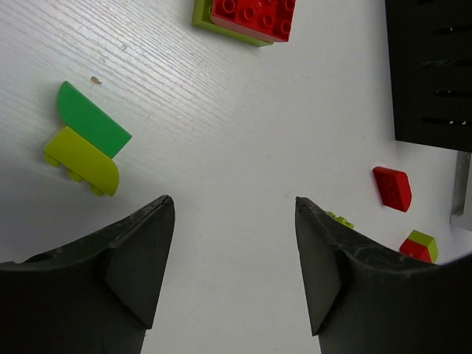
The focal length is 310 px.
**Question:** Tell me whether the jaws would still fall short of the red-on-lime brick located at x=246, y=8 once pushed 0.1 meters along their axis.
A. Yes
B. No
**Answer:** A.

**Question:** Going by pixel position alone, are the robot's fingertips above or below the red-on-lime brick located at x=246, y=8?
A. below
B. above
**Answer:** A.

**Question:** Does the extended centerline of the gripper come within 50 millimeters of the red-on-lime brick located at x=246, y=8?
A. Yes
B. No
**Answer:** A.

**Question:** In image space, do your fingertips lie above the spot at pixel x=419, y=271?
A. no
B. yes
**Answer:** B.

